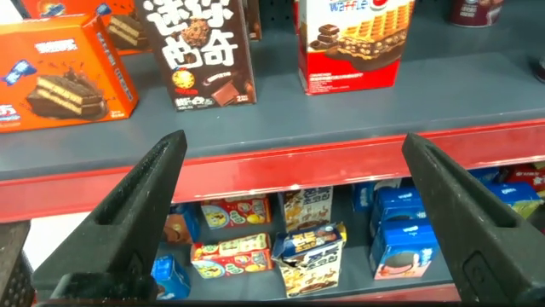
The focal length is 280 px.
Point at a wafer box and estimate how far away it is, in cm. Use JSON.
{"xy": [353, 43], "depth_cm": 27.2}
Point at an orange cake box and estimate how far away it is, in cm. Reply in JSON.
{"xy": [63, 72], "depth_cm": 26.8}
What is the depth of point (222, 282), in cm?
58.0
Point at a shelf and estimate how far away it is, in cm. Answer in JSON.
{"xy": [281, 119], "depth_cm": 28.4}
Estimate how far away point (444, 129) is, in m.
0.267
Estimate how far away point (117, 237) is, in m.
0.073
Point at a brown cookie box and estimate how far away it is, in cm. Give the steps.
Pixel: (200, 51)
Edges: (156, 56), (248, 45)
Apparent size = √((248 − 156)² + (56 − 45)²) = 93 px
Real size ≈ 8.9 cm
Distance = focal length × real size / apparent size = 280 × 8.9 / 93 = 26.8 cm
